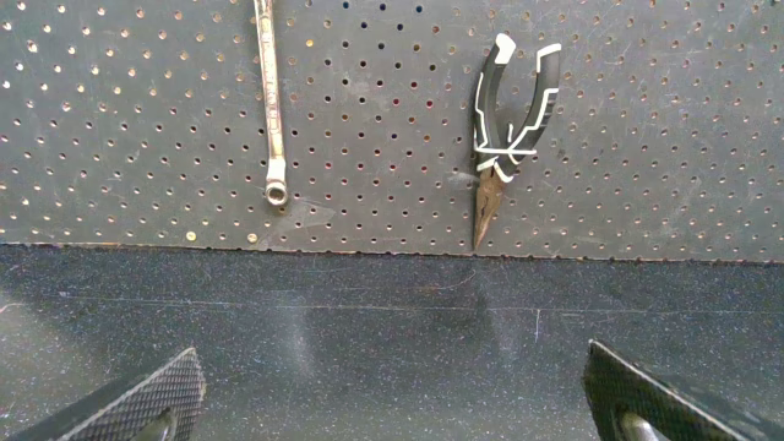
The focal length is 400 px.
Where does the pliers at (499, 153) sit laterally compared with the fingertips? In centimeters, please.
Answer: right: 6.9 cm
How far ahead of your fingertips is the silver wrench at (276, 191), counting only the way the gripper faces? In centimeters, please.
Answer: ~22.1 cm
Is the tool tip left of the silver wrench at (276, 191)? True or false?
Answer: false
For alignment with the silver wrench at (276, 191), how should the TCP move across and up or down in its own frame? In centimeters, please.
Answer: left: 10.2 cm and down: 4.7 cm
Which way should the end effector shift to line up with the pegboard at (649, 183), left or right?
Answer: right
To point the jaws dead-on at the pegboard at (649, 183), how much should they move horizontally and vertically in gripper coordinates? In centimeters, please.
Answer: right: 21.1 cm and down: 4.7 cm
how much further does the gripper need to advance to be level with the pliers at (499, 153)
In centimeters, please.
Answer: ~20.9 cm
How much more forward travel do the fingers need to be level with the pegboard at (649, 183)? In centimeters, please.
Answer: ~26.0 cm
